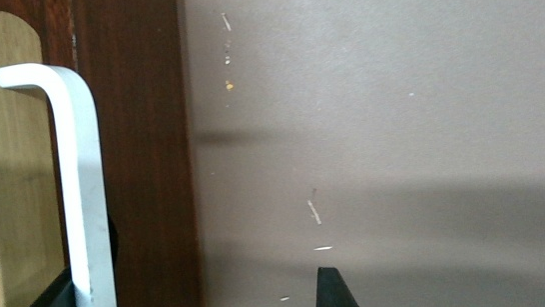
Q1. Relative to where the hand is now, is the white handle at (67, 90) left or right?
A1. left

